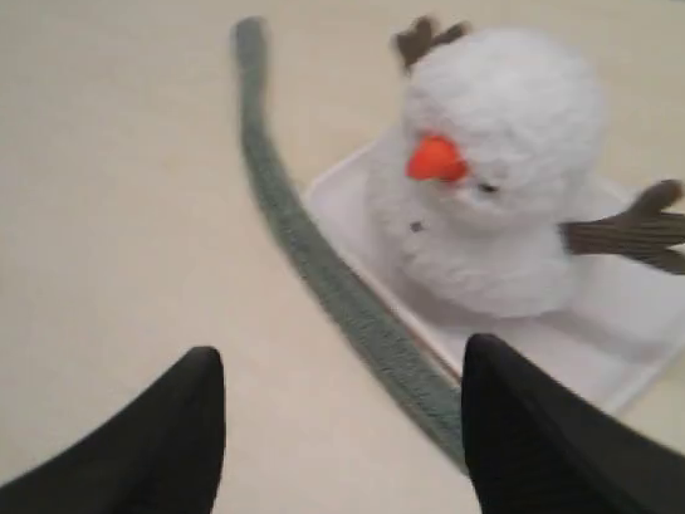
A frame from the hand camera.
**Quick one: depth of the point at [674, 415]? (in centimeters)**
approximately 39.0 cm

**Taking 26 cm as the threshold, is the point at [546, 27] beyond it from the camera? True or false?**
true

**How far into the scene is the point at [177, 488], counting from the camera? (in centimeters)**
approximately 8.9 cm

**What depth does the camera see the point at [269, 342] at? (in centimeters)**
approximately 43.5 cm

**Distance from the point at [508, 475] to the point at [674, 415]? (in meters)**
approximately 0.348 m

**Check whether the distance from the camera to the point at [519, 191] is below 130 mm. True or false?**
false

